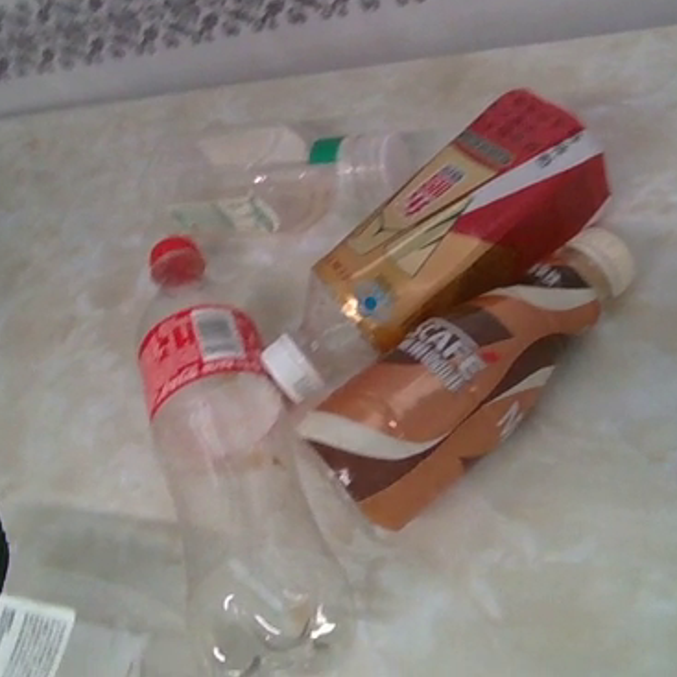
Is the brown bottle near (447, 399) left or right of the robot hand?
Right.
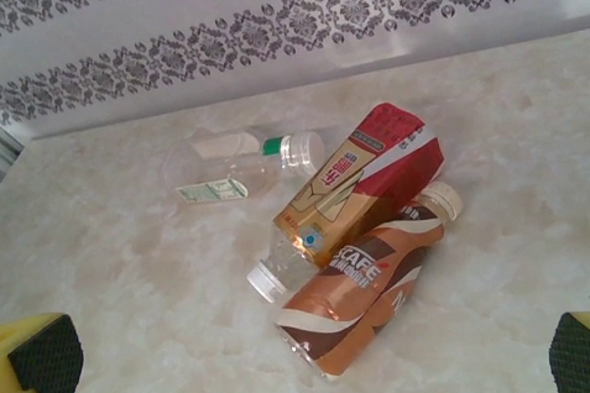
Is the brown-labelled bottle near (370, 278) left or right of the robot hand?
Right.
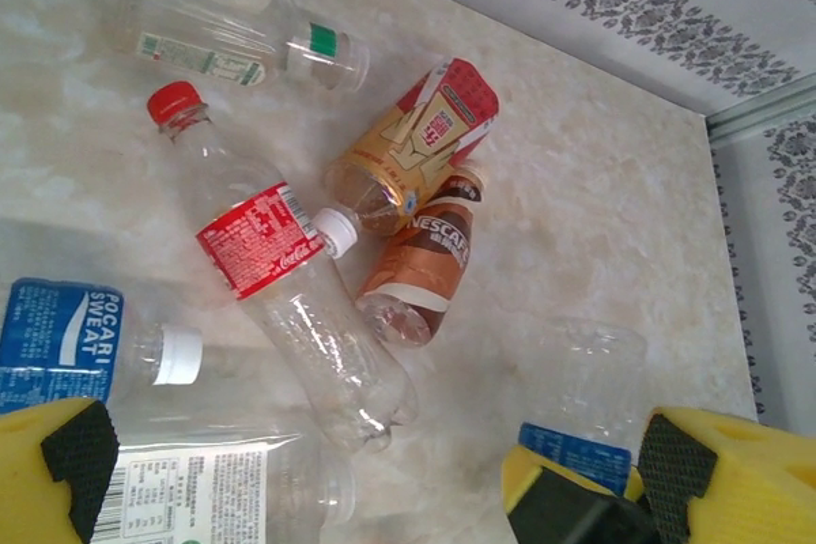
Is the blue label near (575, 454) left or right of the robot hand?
Right.
